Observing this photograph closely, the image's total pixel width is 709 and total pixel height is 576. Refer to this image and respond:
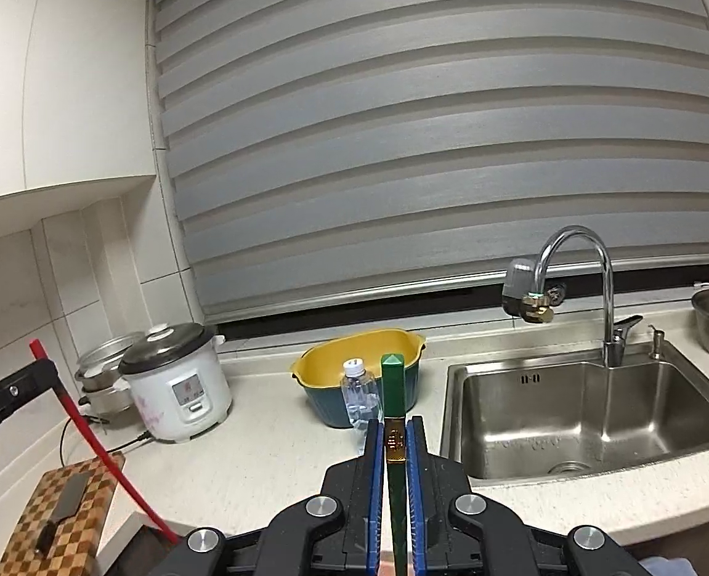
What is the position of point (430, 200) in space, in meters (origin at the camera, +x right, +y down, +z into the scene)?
(0.180, -0.215, 0.898)

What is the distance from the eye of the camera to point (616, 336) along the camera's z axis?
700 millimetres

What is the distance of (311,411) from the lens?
32.41 inches

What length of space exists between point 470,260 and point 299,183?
0.480m

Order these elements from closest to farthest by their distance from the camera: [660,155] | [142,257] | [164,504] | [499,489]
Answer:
[499,489] → [164,504] → [660,155] → [142,257]

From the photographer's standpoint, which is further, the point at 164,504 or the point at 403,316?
the point at 403,316

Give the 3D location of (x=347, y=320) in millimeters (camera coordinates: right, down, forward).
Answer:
(-19, 92, 1080)

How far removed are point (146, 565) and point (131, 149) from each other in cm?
105.0

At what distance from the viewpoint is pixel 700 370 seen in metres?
0.552

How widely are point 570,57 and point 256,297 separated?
1.077m

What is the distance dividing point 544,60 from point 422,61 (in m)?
0.300

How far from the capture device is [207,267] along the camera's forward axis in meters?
1.110

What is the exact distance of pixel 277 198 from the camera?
1000mm

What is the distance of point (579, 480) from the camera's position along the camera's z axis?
0.420 metres

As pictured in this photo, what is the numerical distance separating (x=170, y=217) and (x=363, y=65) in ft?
2.325

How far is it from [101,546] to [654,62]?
163.2 cm

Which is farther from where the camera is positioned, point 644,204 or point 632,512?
point 644,204

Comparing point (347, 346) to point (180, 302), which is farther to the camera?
point (180, 302)

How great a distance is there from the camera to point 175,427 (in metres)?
0.765

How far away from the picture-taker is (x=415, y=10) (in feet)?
2.556

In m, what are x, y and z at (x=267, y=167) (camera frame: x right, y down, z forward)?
(-0.239, -0.329, 0.983)

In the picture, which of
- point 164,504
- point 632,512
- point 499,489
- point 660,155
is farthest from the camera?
point 660,155

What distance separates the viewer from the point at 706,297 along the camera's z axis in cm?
65.6
